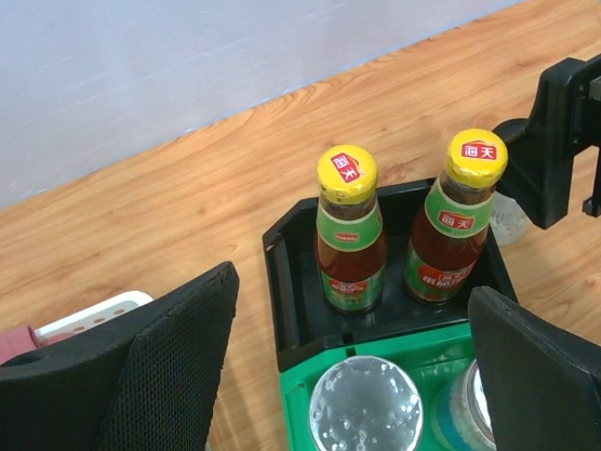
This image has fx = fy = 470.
To be in line with the pink cloth at (14, 342), the fingertips should slide 0.225 m to the left.
